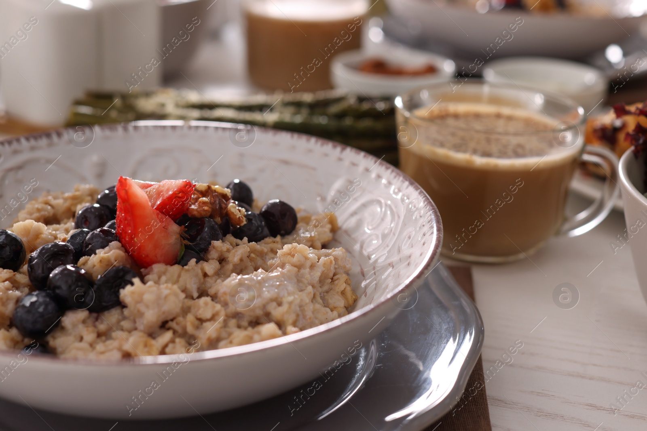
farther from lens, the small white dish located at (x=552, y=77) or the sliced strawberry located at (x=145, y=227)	The small white dish.
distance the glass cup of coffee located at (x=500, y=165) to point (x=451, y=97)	7.4 cm.
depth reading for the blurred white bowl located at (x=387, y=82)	56.2 cm.
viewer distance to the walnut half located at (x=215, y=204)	34.6 cm.
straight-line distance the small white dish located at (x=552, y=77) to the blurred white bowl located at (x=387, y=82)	12.2 cm.
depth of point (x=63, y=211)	37.3 cm.
